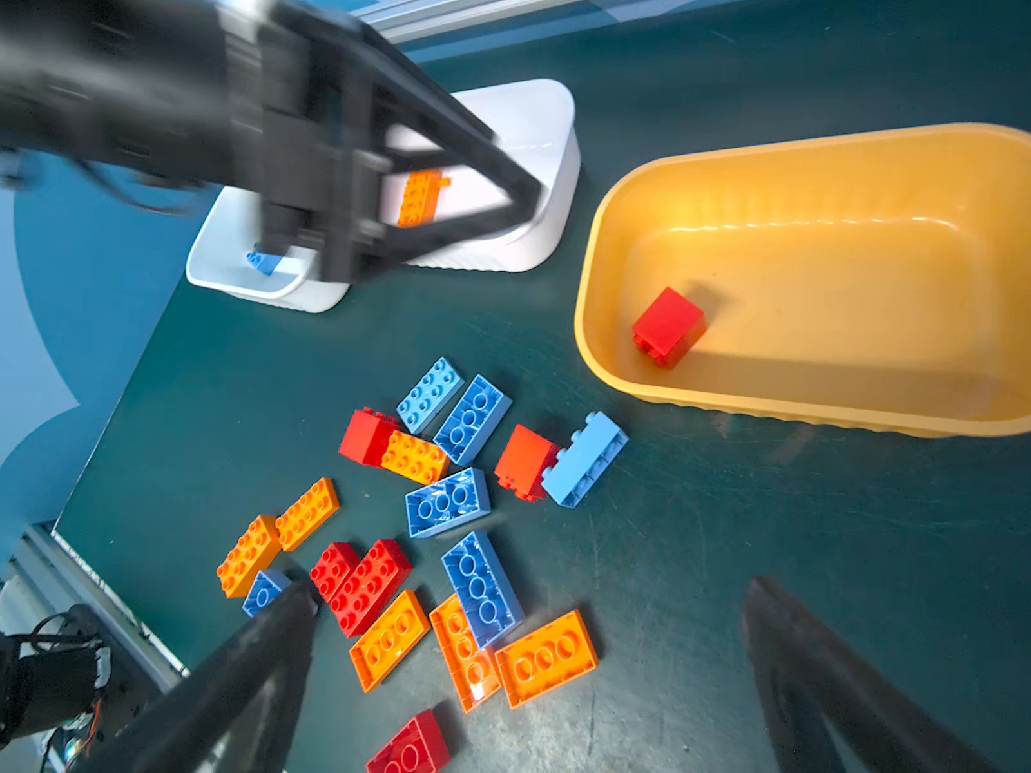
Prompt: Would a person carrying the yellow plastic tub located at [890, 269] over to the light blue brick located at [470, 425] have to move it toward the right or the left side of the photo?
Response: left

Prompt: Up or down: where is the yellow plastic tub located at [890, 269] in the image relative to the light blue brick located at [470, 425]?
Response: up

